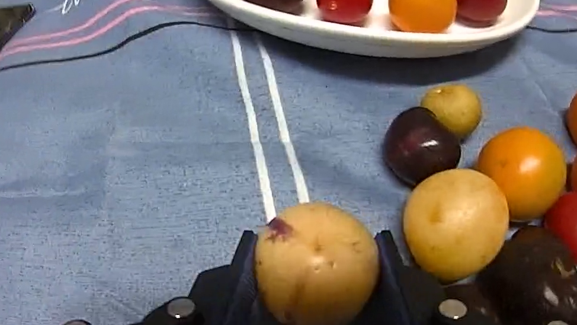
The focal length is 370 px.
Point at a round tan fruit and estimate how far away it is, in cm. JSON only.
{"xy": [316, 275], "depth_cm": 9.6}
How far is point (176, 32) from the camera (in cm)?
18.3
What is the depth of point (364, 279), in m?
0.10
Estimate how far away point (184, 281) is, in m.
0.12
